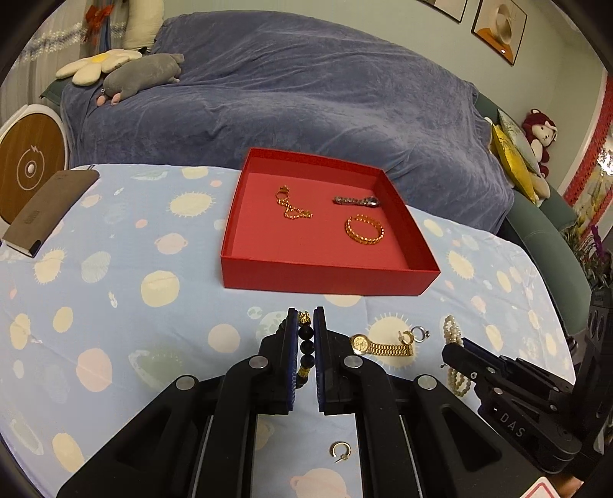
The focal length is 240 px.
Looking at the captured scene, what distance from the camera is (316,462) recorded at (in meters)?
0.14

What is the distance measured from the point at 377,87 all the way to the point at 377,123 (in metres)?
0.34

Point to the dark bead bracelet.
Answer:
[305, 346]

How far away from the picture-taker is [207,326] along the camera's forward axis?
0.20 m

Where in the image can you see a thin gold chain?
(290, 209)

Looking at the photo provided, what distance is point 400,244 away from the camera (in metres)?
0.34

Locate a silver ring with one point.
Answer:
[420, 333]

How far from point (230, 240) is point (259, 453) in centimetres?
20.6

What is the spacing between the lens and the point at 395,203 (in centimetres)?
35.6

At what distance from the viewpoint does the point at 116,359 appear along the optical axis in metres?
0.15

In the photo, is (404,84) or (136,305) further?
(404,84)

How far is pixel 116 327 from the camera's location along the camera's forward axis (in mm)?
169

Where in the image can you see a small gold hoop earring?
[340, 449]

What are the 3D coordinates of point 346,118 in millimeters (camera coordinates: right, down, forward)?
(143, -509, 758)

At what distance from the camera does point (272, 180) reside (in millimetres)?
383

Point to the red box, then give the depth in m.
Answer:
(268,274), 0.222 m

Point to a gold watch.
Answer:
(379, 348)

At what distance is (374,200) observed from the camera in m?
0.40

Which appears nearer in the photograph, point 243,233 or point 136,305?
point 136,305

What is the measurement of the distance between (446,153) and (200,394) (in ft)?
3.70

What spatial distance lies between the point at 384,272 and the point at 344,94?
3.395ft

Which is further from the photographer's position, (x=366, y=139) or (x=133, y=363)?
(x=366, y=139)

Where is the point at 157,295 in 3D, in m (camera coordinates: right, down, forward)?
(-0.154, 0.038, 0.206)
